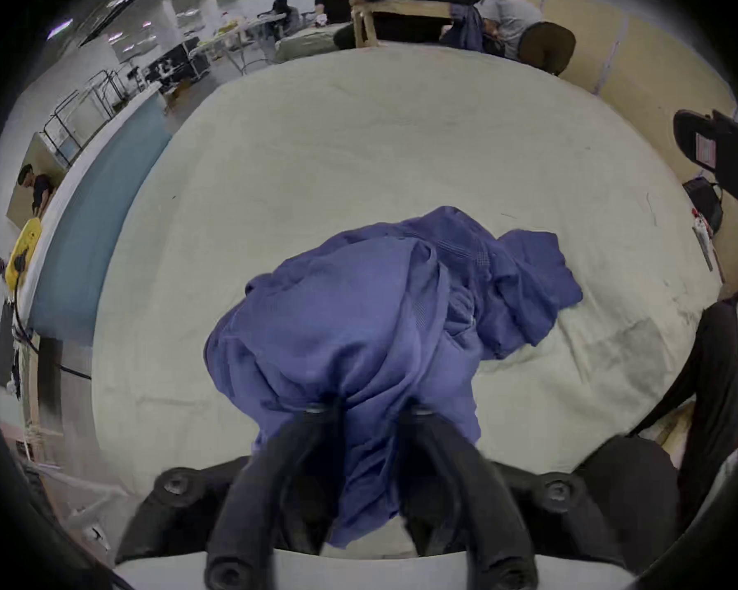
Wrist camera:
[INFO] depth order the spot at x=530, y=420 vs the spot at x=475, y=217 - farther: The spot at x=475, y=217
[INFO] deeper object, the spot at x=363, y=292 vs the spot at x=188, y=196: The spot at x=188, y=196
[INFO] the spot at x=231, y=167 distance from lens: 27 centimeters
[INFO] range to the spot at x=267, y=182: 25 centimeters
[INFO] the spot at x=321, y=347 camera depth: 9 centimeters
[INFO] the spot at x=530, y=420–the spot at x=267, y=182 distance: 36 centimeters
